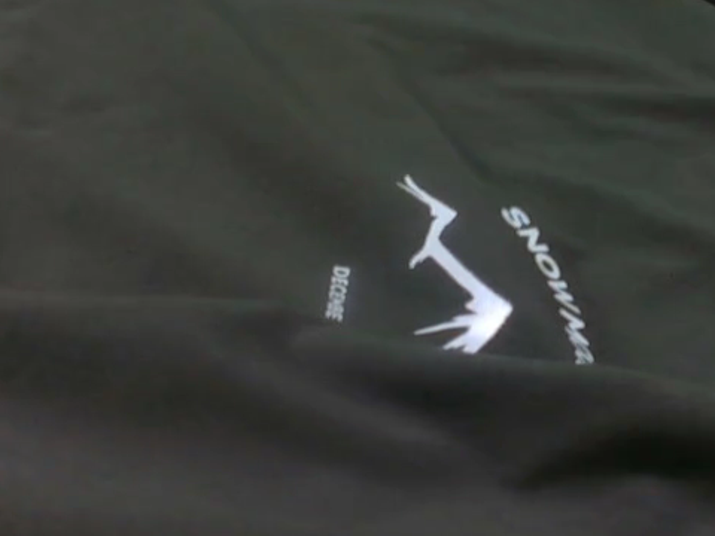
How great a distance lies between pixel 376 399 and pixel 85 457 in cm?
6.3

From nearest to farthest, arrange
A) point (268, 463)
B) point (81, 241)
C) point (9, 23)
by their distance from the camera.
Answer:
point (268, 463)
point (81, 241)
point (9, 23)

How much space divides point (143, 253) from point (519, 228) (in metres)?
0.099

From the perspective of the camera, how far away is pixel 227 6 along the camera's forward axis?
454mm

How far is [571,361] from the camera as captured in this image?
1.103 ft

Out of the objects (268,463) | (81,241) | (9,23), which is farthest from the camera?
(9,23)

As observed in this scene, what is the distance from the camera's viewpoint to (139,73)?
1.360ft

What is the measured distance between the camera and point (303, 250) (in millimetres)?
361

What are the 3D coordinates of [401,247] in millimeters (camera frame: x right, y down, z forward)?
(12, -5, 364)

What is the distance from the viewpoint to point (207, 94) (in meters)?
0.412

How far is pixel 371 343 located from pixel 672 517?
0.082 m

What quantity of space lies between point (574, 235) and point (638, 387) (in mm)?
70

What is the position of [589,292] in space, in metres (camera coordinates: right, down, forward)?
(0.062, 0.007, 0.363)

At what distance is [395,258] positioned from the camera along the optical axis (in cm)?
36.1

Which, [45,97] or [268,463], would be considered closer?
[268,463]

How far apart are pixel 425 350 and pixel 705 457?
0.234 ft

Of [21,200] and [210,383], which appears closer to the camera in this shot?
[210,383]

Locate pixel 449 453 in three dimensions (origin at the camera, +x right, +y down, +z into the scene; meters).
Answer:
(0.021, 0.042, 0.307)

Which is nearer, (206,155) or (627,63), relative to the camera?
(206,155)

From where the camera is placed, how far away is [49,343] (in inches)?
12.54

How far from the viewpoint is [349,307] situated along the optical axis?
0.347 meters

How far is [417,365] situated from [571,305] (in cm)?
5.5

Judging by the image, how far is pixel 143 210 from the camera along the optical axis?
366mm
